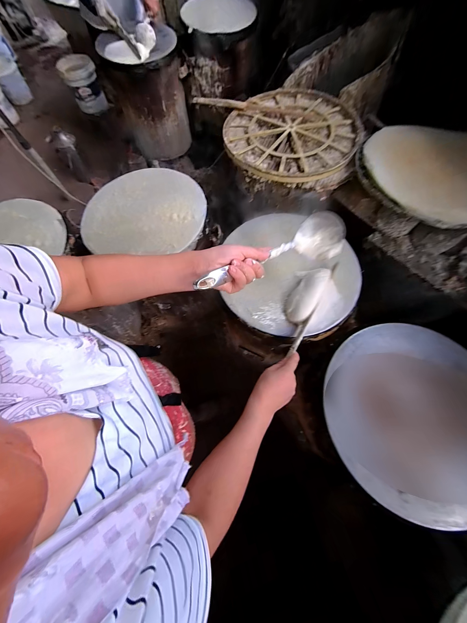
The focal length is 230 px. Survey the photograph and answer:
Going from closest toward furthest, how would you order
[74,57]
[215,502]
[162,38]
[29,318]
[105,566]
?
1. [105,566]
2. [29,318]
3. [215,502]
4. [162,38]
5. [74,57]

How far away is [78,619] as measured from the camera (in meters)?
0.133

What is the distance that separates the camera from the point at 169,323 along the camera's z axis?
1051 millimetres

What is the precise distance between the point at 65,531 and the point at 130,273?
265 millimetres

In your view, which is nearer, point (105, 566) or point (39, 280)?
point (105, 566)

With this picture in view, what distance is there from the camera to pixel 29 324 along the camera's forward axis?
210 mm

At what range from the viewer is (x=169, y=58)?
1.067 meters

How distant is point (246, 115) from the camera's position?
73.0 centimetres

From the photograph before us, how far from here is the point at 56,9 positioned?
1626 mm

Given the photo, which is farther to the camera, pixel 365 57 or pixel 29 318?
pixel 365 57

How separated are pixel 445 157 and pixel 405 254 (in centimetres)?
26.0

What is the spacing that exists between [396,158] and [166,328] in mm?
1028

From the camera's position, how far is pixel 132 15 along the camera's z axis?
1331 millimetres

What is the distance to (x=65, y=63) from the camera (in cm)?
171.6

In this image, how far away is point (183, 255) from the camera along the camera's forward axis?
336mm

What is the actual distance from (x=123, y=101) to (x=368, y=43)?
1.196 m

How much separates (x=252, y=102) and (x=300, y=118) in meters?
0.173

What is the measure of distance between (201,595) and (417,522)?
1.308ft

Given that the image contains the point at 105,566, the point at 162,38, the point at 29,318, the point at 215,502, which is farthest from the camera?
the point at 162,38

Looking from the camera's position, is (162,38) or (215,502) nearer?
(215,502)

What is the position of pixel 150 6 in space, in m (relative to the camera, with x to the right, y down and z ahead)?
(-0.403, -1.486, 1.100)

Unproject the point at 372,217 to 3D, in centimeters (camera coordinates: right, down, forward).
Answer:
(39.1, -26.5, 63.5)

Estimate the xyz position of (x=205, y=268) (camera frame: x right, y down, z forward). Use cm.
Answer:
(-4.1, -6.4, 33.3)
